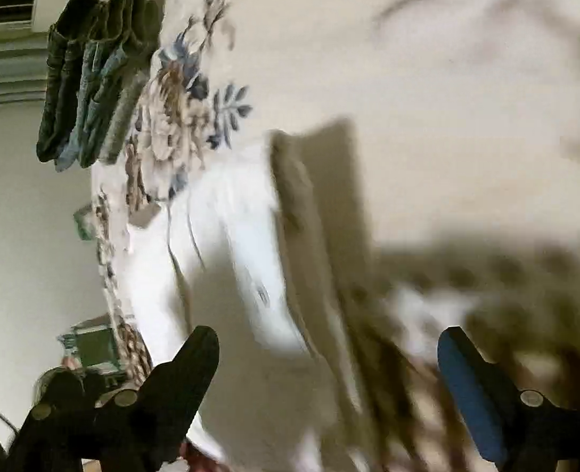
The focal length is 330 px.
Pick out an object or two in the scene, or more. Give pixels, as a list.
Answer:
- pants (234, 264)

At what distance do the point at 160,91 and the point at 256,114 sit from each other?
0.286m

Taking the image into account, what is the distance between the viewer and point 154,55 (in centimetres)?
46.6

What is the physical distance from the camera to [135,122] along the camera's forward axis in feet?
1.794

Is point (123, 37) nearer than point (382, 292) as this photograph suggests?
No

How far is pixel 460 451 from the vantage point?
12.9 centimetres

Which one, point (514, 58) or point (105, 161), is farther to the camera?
point (105, 161)

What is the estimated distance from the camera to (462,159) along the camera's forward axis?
0.409ft

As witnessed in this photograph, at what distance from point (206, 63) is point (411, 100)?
0.250 metres

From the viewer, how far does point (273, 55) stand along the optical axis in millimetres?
217

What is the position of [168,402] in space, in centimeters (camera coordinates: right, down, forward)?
(-3.2, 4.1, 7.2)

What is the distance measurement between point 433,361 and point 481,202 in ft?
0.263

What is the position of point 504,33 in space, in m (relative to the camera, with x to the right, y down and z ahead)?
(0.087, -0.087, 0.098)

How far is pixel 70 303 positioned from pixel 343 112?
224.5 centimetres

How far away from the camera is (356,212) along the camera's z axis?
0.174m

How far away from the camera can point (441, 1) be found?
0.380 feet

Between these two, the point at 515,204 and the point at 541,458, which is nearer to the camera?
the point at 541,458

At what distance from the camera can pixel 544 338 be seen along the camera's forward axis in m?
0.099
